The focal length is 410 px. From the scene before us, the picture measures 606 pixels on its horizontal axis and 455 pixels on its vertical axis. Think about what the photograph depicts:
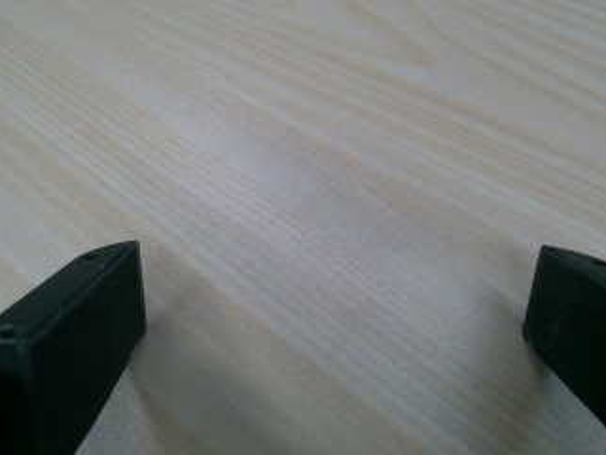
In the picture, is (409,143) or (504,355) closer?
(504,355)

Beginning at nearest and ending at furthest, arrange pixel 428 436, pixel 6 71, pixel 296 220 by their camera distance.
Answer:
pixel 428 436 < pixel 296 220 < pixel 6 71

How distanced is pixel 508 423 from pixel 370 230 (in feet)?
0.18

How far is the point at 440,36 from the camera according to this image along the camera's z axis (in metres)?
0.15

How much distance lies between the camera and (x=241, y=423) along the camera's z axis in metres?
0.09

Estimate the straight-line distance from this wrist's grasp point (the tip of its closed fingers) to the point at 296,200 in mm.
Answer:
18

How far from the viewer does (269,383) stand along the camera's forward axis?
93 mm

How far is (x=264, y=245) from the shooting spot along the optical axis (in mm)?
109

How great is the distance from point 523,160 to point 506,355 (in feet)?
0.19

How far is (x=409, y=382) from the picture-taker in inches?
3.71

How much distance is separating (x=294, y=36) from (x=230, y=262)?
8.7 centimetres

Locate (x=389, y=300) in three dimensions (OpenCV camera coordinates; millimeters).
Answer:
(21, 18, 103)

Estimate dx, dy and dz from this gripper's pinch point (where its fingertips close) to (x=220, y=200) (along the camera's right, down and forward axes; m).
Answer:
(-0.029, -0.016, 0.002)

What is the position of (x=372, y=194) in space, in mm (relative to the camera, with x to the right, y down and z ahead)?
(19, -9, 116)

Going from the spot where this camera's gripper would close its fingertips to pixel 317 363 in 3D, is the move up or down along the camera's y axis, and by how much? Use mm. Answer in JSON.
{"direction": "down", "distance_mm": 23}

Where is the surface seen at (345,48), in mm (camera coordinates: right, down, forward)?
(15, -62, 143)

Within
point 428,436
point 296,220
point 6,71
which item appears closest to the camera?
point 428,436

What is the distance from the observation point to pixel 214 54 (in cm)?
14.1

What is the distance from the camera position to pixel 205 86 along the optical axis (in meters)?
0.13

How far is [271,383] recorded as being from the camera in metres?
0.09

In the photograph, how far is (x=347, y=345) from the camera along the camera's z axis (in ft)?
0.32

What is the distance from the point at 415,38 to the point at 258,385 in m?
0.13

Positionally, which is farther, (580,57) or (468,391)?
(580,57)

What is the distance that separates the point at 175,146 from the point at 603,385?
0.377 feet

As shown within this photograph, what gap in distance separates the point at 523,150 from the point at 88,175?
0.13m

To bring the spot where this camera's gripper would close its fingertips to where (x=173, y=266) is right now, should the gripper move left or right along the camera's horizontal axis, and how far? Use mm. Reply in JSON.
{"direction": "left", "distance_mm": 40}
